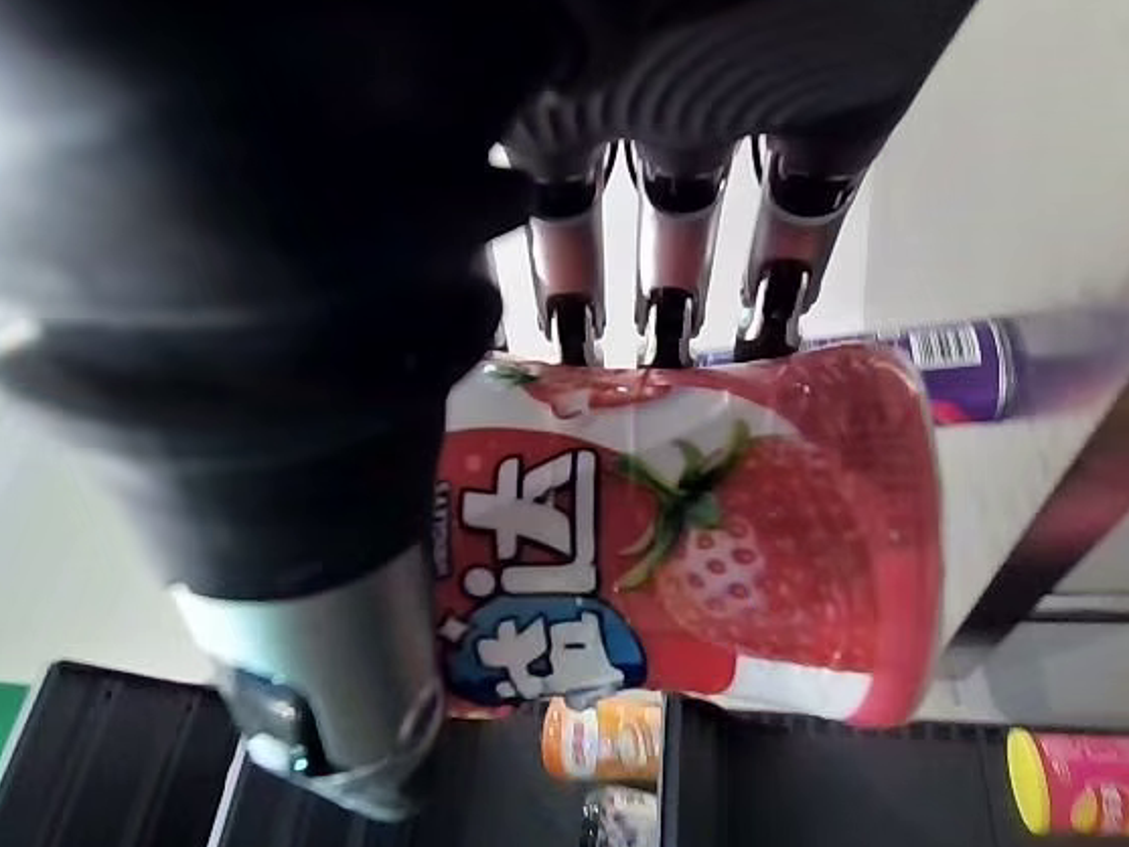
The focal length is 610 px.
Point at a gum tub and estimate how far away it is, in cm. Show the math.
Position in the image: (694, 540)
Edges: (688, 369), (688, 694)
Apparent size = 694 - 369 = 325 px
Physical size ~ 5.5 cm
Distance from the camera = focal length * physical size / apparent size = 610 * 5.5 / 325 = 10.3 cm
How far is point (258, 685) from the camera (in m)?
0.07
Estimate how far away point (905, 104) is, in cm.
8.3
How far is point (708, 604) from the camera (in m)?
0.10
